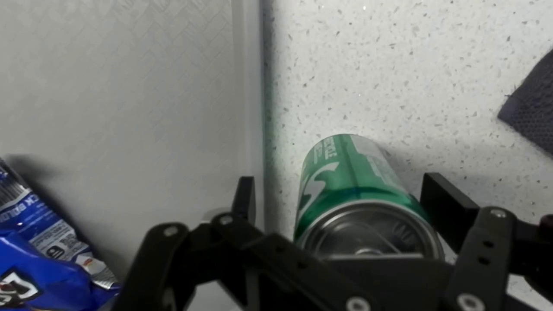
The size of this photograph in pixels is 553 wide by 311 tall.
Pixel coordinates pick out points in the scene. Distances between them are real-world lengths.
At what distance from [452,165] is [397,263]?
0.141m

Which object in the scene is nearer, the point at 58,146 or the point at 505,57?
the point at 505,57

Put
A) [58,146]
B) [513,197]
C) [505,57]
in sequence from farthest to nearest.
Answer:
[58,146] → [513,197] → [505,57]

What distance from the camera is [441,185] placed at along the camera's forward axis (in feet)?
0.467

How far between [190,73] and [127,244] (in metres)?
0.144

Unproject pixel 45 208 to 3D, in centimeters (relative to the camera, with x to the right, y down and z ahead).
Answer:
(-16.9, 4.1, 22.8)

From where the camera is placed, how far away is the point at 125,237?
24.5 centimetres

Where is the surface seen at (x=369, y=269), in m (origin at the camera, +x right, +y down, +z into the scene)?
(0.025, 0.033, 0.089)

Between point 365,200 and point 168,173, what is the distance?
15.3 cm

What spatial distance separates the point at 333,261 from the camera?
0.093 metres

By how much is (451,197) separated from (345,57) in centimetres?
10.4

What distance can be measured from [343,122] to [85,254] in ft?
0.688

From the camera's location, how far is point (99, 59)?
0.207 m

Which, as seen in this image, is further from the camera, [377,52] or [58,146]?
[58,146]

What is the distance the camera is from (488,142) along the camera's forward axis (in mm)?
199

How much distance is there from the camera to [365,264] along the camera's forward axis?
0.091 meters

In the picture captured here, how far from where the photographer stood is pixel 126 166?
0.745 feet

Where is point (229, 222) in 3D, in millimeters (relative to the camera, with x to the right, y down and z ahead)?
(-18, 25, 111)

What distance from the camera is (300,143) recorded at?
0.697ft

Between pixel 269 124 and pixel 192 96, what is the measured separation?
54 millimetres

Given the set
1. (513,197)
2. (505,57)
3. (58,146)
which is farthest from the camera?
(58,146)

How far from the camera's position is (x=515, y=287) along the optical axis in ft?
0.735
